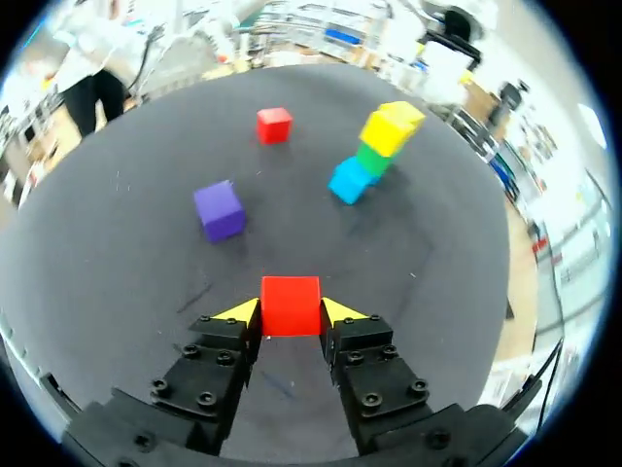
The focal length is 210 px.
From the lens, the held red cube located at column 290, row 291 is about 110 mm away.
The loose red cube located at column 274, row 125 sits 200 mm from the camera.
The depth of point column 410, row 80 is 2060 mm.
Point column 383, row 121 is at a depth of 140 mm.
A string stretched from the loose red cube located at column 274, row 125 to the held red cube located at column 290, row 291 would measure 172 mm.
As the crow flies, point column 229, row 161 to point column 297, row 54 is 3571 mm.
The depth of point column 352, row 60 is 3364 mm.
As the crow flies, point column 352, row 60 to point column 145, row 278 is 5139 mm.
